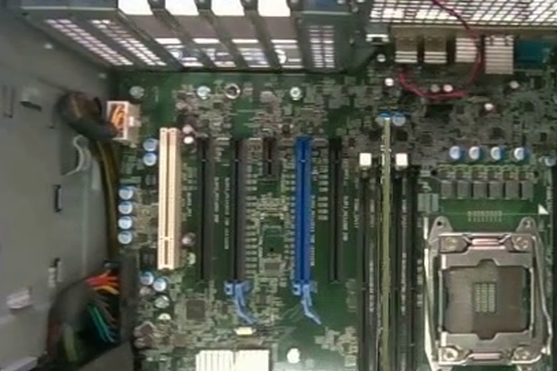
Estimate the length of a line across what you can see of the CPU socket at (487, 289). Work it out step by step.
Physical size ≈ 8.2 cm
Edge pixels: (487, 233), (487, 364)
Apparent size = 364 − 233 = 131 px
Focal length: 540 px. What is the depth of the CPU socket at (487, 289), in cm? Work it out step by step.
Distance = focal length × physical size / apparent size = 540 × 8.2 / 131 = 33.8 cm
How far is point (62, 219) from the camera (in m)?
0.284
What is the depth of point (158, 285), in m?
0.328
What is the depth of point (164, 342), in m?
0.335
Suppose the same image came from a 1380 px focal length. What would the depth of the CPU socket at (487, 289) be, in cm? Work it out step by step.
Distance = focal length × physical size / apparent size = 1380 × 8.2 / 131 = 86.4 cm
